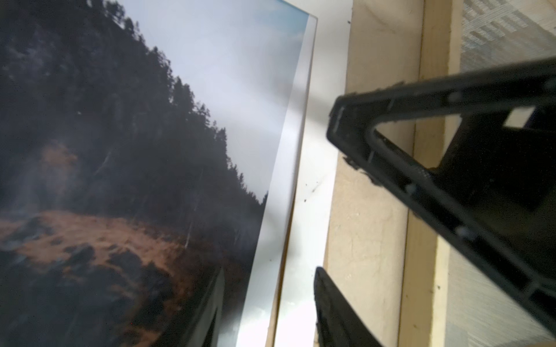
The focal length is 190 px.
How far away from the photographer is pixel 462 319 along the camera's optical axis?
0.17 metres

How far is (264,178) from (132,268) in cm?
7.2

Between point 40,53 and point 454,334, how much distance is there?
0.32 meters

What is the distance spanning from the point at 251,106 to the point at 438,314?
0.18m

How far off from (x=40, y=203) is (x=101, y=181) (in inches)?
0.83

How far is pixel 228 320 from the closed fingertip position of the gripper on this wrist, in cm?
3.1

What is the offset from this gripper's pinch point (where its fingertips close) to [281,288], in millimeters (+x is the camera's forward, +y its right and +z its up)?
(17, 9, -14)

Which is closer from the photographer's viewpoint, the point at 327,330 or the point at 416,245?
the point at 327,330

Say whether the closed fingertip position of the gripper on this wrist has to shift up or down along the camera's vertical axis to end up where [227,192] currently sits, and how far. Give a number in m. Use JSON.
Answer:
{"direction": "up", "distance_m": 0.039}

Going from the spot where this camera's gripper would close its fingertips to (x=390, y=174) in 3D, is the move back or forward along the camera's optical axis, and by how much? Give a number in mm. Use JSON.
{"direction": "back", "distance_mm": 33}

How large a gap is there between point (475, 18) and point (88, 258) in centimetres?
35.7

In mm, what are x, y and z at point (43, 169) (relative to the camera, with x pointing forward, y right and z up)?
(77, -88, -1)

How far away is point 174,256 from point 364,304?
128mm

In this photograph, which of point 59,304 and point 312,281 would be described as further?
point 312,281

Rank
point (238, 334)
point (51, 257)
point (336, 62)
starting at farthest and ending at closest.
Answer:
1. point (336, 62)
2. point (238, 334)
3. point (51, 257)

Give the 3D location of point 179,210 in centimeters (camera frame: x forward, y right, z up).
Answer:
(9.3, -4.2, -1.9)

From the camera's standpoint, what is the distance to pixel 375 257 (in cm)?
13.9

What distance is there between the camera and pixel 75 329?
79 mm

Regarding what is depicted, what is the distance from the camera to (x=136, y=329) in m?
0.09

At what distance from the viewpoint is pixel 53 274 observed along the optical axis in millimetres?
77

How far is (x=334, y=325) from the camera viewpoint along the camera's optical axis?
0.219 feet

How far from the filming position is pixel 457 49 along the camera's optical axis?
0.16 m

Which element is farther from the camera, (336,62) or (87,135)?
(336,62)

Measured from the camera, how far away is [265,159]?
109mm

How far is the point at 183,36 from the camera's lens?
0.10 metres

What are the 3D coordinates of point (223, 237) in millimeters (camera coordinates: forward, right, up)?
(100, -23, -34)

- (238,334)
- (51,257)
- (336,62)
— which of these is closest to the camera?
(51,257)
